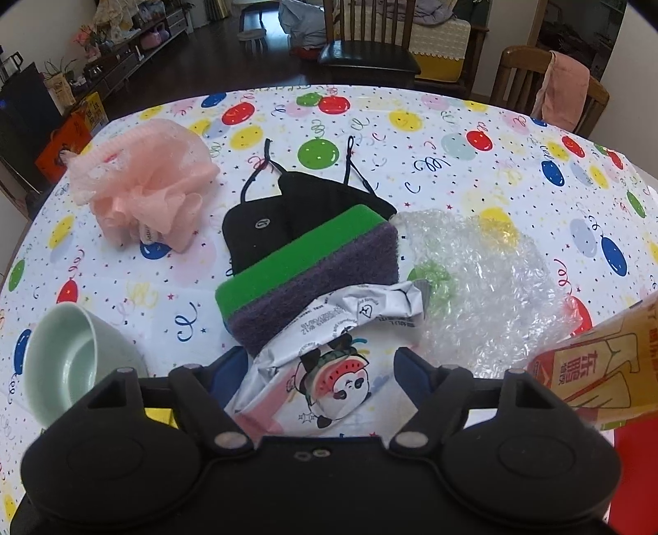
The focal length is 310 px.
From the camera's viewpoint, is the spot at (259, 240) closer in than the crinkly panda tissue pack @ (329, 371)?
nope
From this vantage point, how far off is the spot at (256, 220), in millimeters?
Somewhere near 259 millimeters.
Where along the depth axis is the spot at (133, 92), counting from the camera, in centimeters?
Looks like 206.6 centimeters.
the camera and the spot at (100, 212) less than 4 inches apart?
nope
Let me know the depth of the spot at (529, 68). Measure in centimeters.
Around 56.8 centimeters.
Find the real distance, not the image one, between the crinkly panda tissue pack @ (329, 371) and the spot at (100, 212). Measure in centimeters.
Somewhere around 23.4 centimeters.
